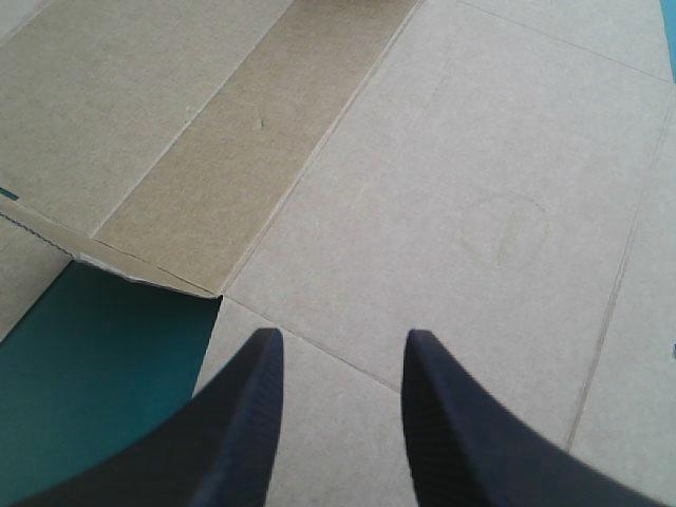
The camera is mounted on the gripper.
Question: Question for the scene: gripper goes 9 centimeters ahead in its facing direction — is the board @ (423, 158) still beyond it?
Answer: yep

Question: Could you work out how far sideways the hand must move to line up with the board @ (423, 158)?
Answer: right: 2.1 inches

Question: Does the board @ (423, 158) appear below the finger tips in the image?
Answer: nope

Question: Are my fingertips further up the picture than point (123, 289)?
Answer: nope

